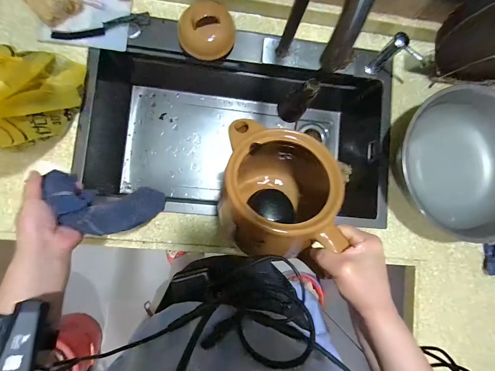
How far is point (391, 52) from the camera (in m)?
0.584
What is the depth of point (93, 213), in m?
0.447
